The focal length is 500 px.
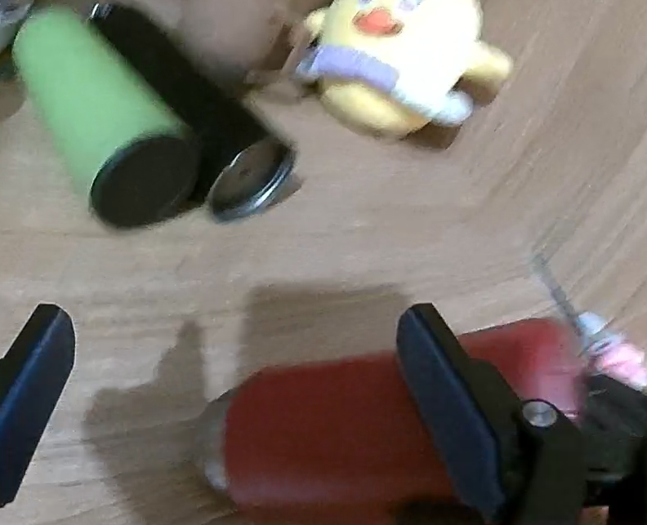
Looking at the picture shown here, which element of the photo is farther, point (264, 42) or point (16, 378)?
point (264, 42)

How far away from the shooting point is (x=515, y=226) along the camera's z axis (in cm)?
46.6

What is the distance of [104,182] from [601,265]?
0.396 metres

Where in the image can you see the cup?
(335, 437)

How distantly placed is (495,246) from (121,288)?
1.064ft

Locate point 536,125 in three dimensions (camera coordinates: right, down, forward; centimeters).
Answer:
(20.6, -12.0, 43.5)

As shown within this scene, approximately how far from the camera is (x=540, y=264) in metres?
0.444

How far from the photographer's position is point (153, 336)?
223 millimetres

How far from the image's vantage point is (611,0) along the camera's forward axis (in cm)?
34.6

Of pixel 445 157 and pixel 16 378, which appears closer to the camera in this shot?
pixel 16 378

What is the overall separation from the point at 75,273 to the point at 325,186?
0.680 feet

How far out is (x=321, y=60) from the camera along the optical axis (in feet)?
1.362

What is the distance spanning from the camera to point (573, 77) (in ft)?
1.297

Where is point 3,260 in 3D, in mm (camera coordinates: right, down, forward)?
(-152, 4, 206)

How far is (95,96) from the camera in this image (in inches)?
9.13

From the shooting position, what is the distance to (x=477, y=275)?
385mm

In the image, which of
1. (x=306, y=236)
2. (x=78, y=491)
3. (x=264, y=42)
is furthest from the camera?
(x=264, y=42)

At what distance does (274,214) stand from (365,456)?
8.79 inches
